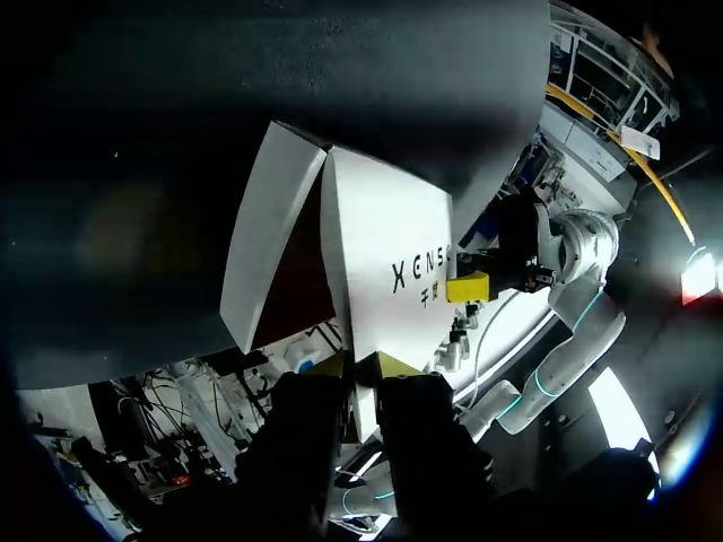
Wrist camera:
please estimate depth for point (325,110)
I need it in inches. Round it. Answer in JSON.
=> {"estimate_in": 4}
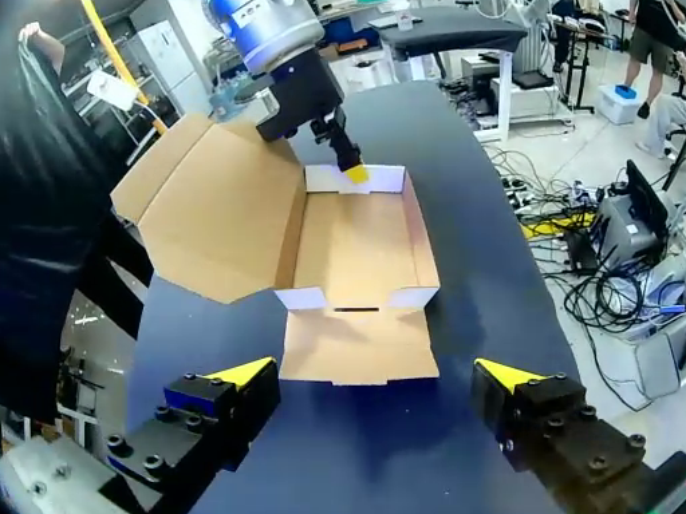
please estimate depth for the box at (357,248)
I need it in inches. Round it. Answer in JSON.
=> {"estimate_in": 13}
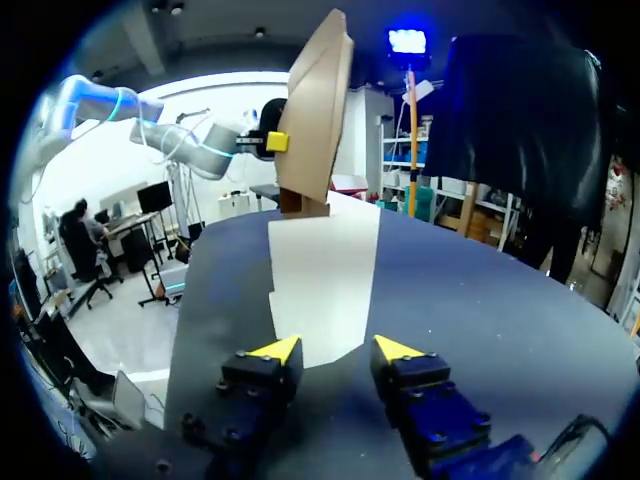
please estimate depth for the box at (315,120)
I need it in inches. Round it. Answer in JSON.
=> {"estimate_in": 6}
